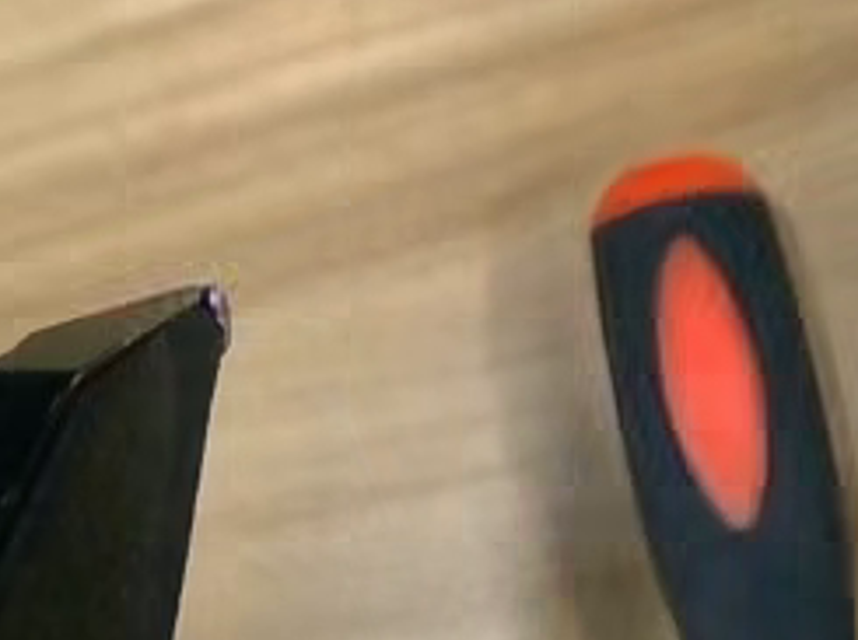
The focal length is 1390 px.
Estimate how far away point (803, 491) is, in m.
0.161
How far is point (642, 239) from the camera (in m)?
0.170
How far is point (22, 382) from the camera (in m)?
0.079
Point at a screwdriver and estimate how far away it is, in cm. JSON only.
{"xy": [737, 508], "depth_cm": 16.1}
